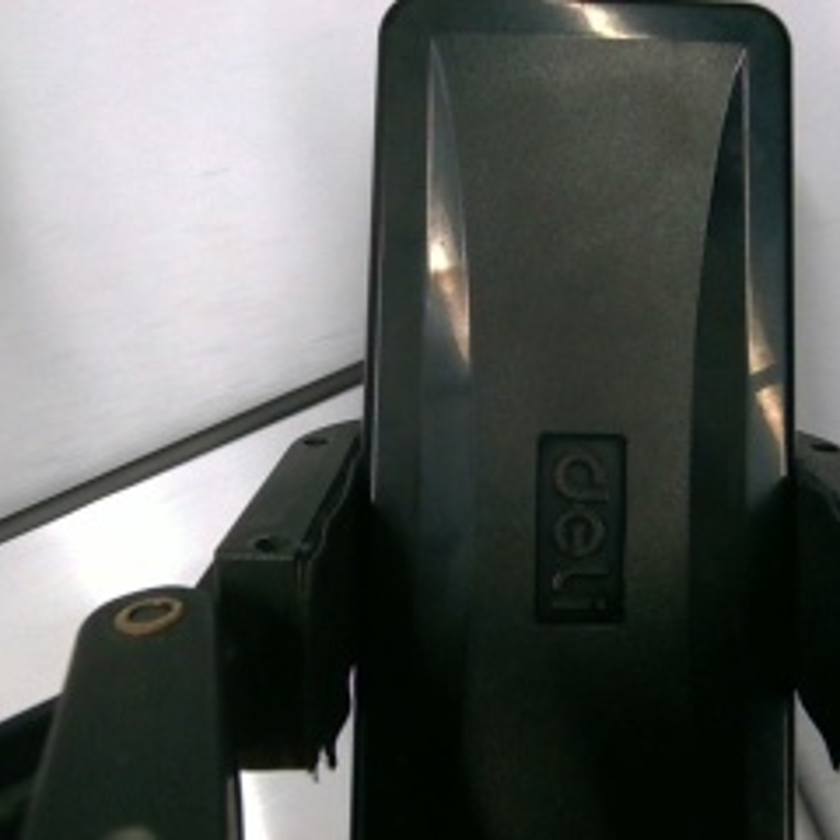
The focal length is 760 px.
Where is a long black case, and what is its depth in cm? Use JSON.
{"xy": [579, 411], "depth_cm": 7.7}
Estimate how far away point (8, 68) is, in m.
0.117
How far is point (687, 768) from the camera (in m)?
0.075
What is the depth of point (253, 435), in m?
0.111
